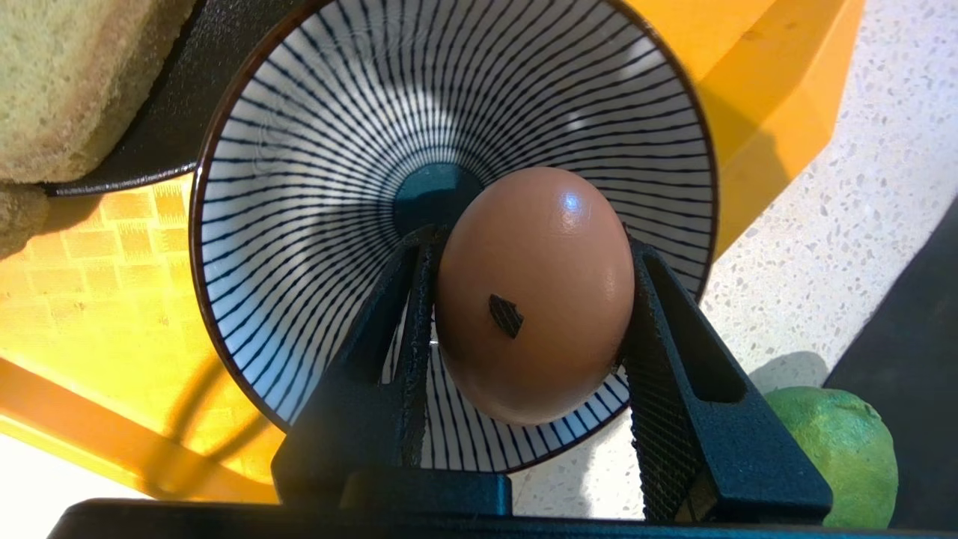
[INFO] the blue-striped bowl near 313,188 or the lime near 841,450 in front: the blue-striped bowl
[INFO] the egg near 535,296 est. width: 40 millimeters
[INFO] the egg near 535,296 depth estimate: 89 millimeters
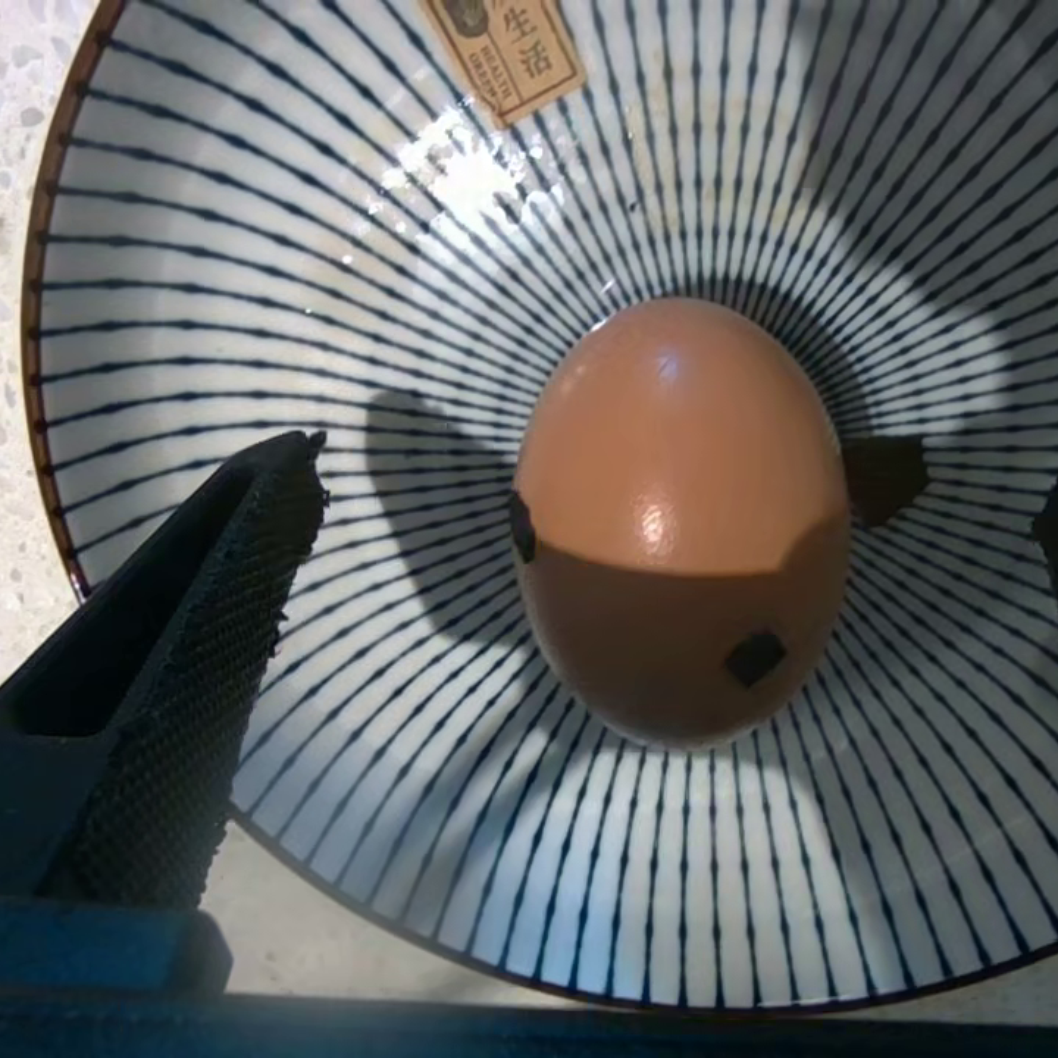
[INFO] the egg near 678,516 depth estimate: 109 millimeters
